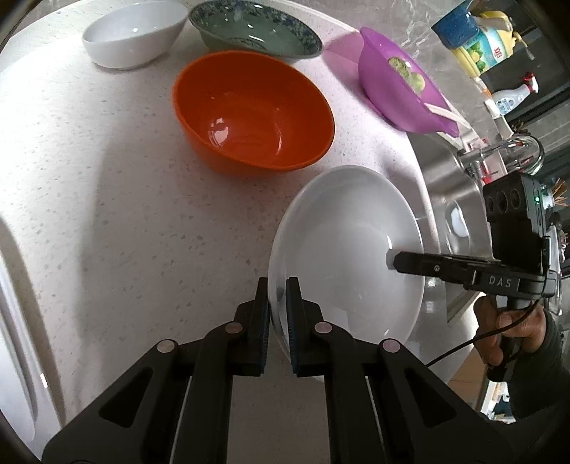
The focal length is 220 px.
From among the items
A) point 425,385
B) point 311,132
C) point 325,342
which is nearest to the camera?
point 425,385

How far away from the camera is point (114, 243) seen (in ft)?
0.349

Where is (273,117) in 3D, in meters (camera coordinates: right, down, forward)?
(-0.003, -0.095, 0.158)

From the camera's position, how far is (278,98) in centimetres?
15.1

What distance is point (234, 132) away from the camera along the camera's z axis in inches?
5.74

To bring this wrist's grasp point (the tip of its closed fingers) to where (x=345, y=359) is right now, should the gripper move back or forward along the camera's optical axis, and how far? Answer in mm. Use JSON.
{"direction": "back", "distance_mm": 72}

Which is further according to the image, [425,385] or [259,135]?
[259,135]

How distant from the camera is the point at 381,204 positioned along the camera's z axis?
167 mm

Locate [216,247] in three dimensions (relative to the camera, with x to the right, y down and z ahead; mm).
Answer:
(-37, 8, 129)

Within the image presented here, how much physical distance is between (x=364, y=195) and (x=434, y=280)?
0.546 feet

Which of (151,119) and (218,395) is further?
(151,119)

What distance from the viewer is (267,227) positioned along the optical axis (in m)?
0.143

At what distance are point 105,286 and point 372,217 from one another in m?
0.200

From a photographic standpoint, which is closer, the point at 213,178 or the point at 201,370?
the point at 201,370

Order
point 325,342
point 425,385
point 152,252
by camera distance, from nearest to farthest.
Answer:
1. point 425,385
2. point 325,342
3. point 152,252

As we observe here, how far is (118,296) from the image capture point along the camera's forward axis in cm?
10.1

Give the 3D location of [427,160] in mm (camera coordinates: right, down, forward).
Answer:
(508, -251, 579)

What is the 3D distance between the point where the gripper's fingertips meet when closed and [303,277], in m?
0.020

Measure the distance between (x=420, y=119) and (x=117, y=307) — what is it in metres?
0.337

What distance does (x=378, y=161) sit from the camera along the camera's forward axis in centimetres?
21.0

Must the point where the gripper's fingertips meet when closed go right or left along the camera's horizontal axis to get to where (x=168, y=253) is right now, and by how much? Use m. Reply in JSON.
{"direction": "left", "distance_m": 0.064}

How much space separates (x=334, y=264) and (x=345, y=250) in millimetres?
14

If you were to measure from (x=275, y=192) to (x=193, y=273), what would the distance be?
3.04 inches

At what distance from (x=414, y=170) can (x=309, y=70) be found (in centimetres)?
18.9

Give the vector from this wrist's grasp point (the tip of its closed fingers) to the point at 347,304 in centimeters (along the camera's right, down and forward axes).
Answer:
(5.1, 1.5, 1.5)

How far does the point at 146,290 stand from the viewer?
0.109m

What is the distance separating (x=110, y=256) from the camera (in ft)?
0.340
